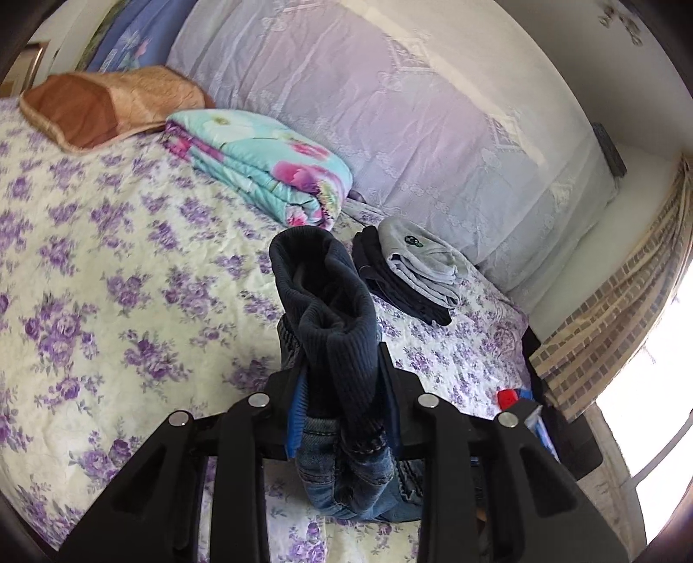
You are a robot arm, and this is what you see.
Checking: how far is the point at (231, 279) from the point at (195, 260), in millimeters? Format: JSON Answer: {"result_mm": 54}
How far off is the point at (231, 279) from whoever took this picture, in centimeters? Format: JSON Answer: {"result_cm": 32.0}
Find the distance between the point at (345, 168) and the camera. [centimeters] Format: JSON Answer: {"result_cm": 79.4}
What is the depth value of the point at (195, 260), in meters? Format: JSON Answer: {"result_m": 0.297}
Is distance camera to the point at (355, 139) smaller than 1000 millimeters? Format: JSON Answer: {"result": true}
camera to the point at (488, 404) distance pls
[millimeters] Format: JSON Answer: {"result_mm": 561}
